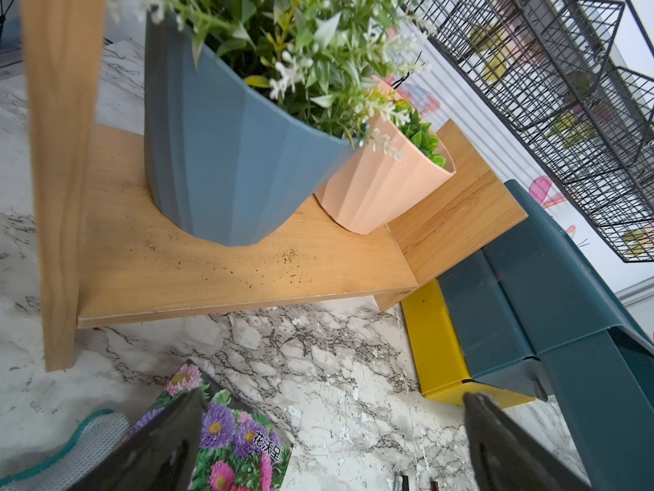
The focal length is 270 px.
The range from the camera to point (64, 433) is 16.6 centimeters.
The distance from the camera to point (197, 439) is 10.1 centimeters.
From the camera's viewpoint, the farther of point (298, 144) and point (203, 46) is point (298, 144).
